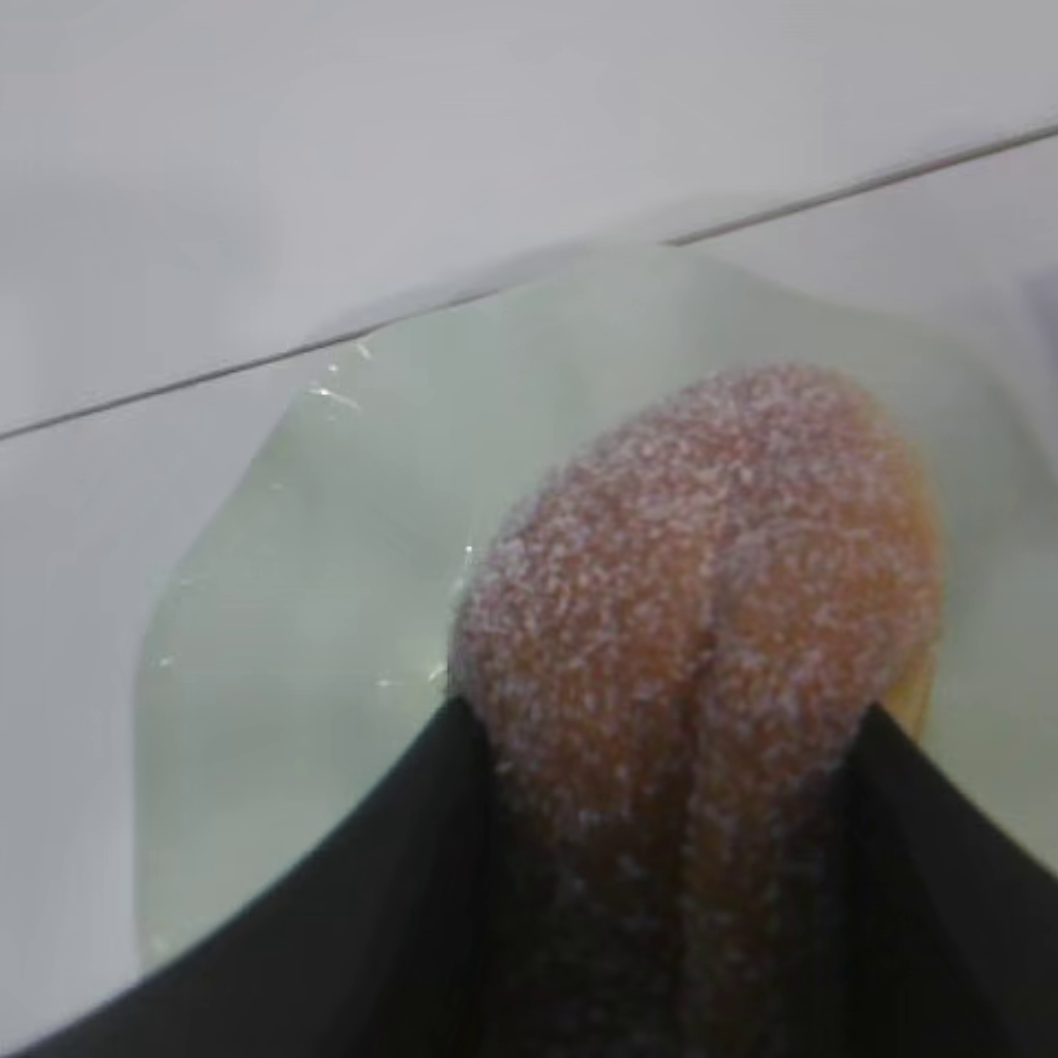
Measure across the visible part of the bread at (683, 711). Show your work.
True size ≈ 4.7 cm
Endpoints: (477, 711), (922, 711)
Size in pixels = 922 − 477 = 445 px
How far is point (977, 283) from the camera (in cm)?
29.2
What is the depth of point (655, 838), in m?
0.10
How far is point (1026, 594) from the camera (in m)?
0.23
